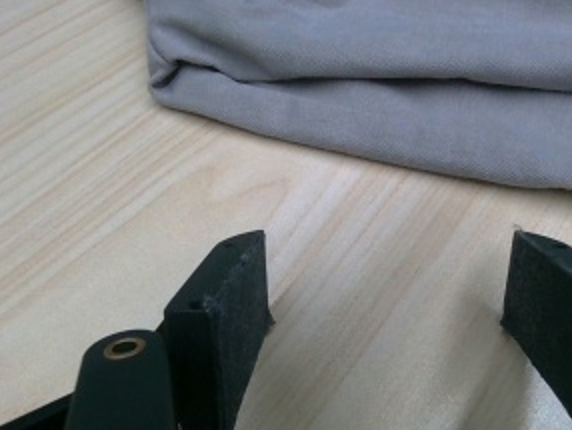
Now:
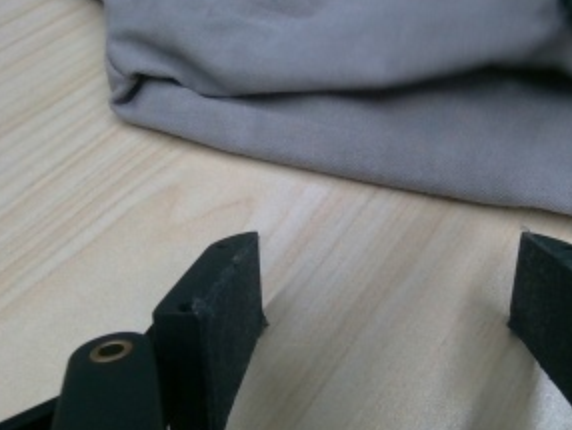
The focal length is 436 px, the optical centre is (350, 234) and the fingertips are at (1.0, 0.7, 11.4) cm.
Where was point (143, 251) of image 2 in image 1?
[182, 226]
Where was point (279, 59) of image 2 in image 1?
[323, 41]
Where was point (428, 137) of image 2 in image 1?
[457, 122]
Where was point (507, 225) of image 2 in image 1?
[534, 208]
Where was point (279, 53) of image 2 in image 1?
[321, 36]
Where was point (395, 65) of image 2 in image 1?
[435, 53]
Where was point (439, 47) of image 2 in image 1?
[477, 40]
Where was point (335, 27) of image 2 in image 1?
[367, 16]
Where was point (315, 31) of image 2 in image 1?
[349, 19]
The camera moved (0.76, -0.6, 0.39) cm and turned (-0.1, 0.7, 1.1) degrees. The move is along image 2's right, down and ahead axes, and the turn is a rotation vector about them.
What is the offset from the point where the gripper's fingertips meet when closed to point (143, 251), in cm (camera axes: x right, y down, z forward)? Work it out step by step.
Match in image 1: (182, 226)
Lens distortion: small
Without the rotation = (182, 226) rotated by (0.1, -0.7, -1.1) degrees = (176, 228)
Shift in x = 176 - 143 = 33 px
Pixels from centre = 176 - 350 = -174 px
Depth = (focal length · move right - pixels from centre · move ahead) / shift = (436 · 0.76 - (-174) · 0.39) / 33 = (331.36 - (-67.86)) / 33 = 399.22 / 33 = 12.1 cm
Right of the camera = (x - centre x) · depth / focal length = (143 - 350) · 12.1 / 436 = -5.7 cm
Down from the camera = (y - centre y) · depth / focal length = (251 - 234) · 12.1 / 436 = 0.5 cm
Offset = (right, down, depth) - fingertips = (-5.7, 0.5, 12.1) - (1.0, 0.7, 11.4) = (-6.7, -0.2, 0.7) cm
Would closing now pinch that exact spot? no
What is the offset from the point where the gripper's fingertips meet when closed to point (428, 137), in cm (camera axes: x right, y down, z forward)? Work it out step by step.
Match in image 1: (457, 122)
Lens distortion: small
Without the rotation = (457, 122) rotated by (0.1, -0.7, -1.1) degrees = (449, 120)
Shift in x = 449 - 428 = 21 px
Pixels from centre = 449 - 350 = 99 px
Depth = (focal length · move right - pixels from centre · move ahead) / shift = (436 · 0.76 - 99 · 0.39) / 21 = (331.36 - 38.61) / 21 = 292.75 / 21 = 13.9 cm
Right of the camera = (x - centre x) · depth / focal length = (428 - 350) · 13.9 / 436 = 2.5 cm
Down from the camera = (y - centre y) · depth / focal length = (137 - 234) · 13.9 / 436 = -3.1 cm
Offset = (right, down, depth) - fingertips = (2.5, -3.1, 13.9) - (1.0, 0.7, 11.4) = (1.5, -3.8, 2.5) cm
Would closing now pinch that exact spot? no
